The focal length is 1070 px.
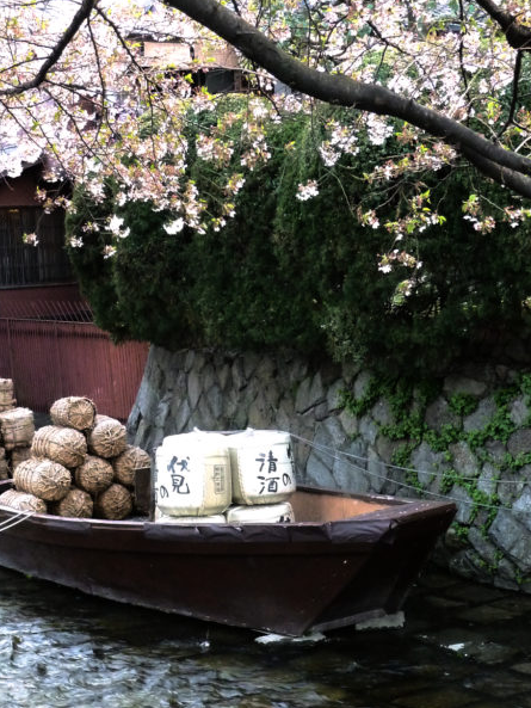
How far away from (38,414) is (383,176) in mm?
10794

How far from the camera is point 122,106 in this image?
8.92 metres

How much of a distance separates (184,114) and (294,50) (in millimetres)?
3873

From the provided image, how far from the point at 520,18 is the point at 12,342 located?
1544cm

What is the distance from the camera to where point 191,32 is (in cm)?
876

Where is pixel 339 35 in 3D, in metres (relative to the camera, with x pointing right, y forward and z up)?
(0.55, 8.27, 2.40)

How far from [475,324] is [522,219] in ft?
4.03

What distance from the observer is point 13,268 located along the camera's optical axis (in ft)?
71.3

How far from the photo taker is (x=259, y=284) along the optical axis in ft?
40.1

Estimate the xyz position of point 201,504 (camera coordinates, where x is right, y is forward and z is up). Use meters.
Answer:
(-0.56, 9.29, -1.31)

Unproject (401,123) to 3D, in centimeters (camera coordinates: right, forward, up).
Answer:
(125, 1008, 212)

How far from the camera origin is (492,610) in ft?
30.9

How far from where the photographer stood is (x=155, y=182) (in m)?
8.84

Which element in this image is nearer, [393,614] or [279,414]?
[393,614]

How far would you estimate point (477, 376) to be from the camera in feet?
34.6

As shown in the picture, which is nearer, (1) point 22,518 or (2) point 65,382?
(1) point 22,518

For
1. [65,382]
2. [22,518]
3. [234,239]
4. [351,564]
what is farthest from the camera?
[65,382]

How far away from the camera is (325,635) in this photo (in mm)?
8941

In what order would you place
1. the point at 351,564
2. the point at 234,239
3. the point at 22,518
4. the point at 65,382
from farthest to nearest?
1. the point at 65,382
2. the point at 234,239
3. the point at 22,518
4. the point at 351,564

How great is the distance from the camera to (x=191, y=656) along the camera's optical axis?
8.71m

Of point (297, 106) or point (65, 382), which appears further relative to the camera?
point (65, 382)

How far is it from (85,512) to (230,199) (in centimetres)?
366

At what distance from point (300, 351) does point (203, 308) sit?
1336 millimetres
